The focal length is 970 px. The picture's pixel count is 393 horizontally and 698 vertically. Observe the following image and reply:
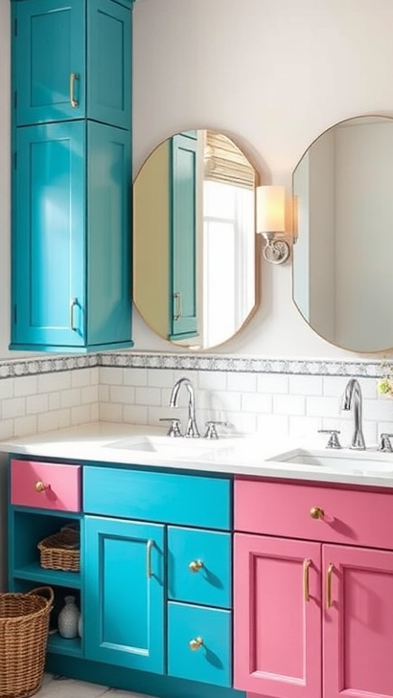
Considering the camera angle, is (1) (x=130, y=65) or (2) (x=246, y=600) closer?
(2) (x=246, y=600)

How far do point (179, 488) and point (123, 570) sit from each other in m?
0.40

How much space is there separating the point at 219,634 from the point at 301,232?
1507mm

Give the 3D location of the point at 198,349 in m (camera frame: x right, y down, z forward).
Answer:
(0.01, 0.00, 3.95)

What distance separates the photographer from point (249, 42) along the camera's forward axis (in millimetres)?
3801

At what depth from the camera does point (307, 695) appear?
3149 mm

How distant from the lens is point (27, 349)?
385cm

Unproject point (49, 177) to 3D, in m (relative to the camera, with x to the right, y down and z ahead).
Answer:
(-0.58, -0.67, 3.81)

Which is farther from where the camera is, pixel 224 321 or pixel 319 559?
pixel 224 321

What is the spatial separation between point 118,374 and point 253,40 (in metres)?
1.51

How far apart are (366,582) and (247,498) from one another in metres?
0.47

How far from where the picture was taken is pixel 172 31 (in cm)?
398

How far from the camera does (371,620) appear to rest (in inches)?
120

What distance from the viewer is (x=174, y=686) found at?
11.3 feet

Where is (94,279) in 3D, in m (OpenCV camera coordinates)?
(-0.40, -0.28, 3.82)

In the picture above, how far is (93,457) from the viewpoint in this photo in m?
3.51

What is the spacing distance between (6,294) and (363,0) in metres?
1.77

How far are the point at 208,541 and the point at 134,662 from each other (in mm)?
546

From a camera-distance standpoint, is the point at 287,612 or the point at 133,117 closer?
the point at 287,612

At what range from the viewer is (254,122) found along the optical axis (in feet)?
12.5

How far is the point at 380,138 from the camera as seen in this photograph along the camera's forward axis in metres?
3.52
